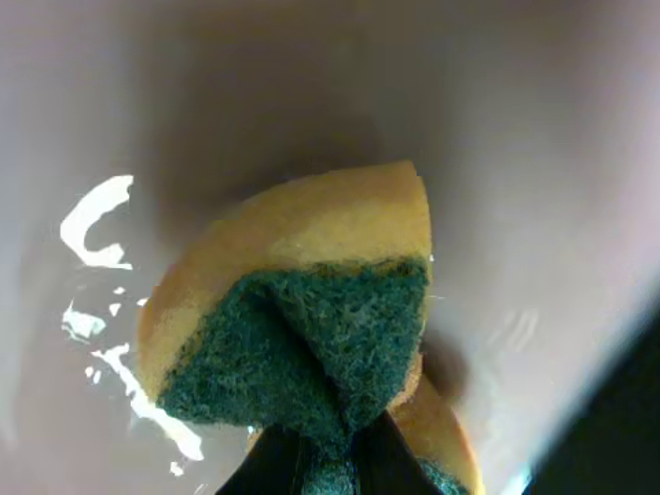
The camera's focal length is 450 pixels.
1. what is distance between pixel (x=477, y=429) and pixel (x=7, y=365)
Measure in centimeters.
11.6 centimeters
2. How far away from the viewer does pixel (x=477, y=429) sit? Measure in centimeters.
12.2 centimeters
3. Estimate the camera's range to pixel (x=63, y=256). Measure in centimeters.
8.7 centimeters
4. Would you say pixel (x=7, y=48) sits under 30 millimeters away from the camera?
no
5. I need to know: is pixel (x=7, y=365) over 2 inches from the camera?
yes
